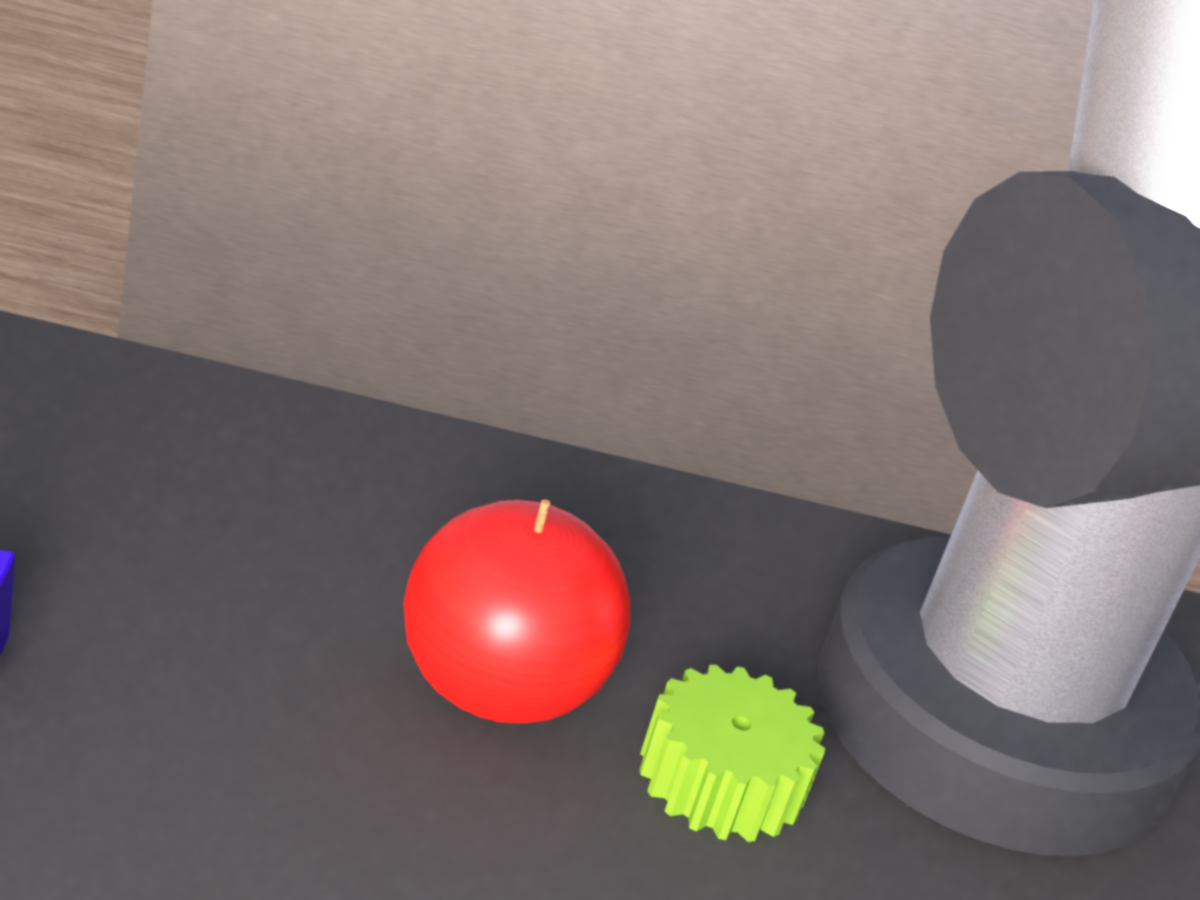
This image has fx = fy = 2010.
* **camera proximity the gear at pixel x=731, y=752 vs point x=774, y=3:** the gear at pixel x=731, y=752
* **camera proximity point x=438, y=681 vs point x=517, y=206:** point x=438, y=681
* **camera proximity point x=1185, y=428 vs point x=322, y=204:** point x=1185, y=428
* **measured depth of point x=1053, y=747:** 60.1 cm
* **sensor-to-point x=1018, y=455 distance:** 55.9 cm
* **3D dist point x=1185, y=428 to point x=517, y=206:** 127.2 cm
